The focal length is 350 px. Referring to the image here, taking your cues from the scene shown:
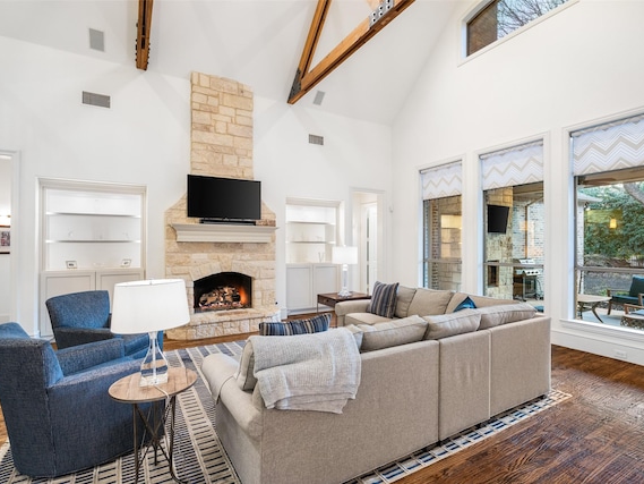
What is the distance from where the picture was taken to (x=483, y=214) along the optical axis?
5795 millimetres

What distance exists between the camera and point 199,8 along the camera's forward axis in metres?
4.93

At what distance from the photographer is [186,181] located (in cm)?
555

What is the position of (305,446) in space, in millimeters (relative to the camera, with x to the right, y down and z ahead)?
(-84, 1025, 1783)

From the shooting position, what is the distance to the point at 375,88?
6.73 m

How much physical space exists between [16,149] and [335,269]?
5140 mm

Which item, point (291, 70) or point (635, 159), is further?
point (291, 70)

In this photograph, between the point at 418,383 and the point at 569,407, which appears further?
the point at 569,407

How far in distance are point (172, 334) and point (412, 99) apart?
5.99 metres

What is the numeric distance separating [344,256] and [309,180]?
72.8 inches

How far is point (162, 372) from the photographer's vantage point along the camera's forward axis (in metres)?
2.09

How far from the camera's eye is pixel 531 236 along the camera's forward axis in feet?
16.9

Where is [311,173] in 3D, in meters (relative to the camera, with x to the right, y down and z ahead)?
(-0.19, -1.27, 6.61)

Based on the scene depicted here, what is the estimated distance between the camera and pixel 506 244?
554cm

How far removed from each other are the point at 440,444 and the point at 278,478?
1.18 meters

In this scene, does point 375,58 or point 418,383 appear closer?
point 418,383

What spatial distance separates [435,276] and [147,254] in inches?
196

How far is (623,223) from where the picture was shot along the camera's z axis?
4085 mm

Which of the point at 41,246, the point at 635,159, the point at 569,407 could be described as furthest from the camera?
the point at 41,246

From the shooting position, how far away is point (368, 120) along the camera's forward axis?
7.23 meters

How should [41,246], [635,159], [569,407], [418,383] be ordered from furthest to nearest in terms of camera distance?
[41,246]
[635,159]
[569,407]
[418,383]

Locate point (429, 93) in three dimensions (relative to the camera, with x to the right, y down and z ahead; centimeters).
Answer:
(202, -277, 657)

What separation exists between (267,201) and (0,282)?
4357 mm
